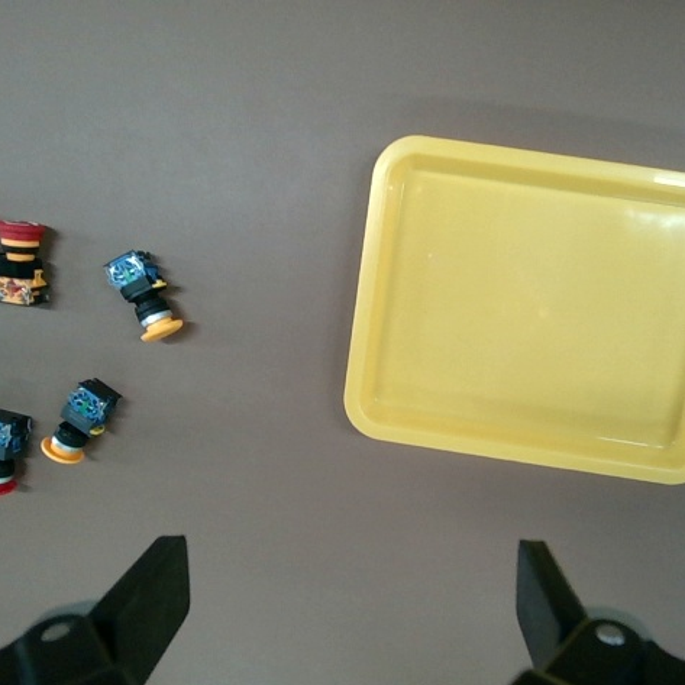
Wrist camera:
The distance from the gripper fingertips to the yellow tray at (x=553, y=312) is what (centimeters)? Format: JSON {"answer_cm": 38.0}
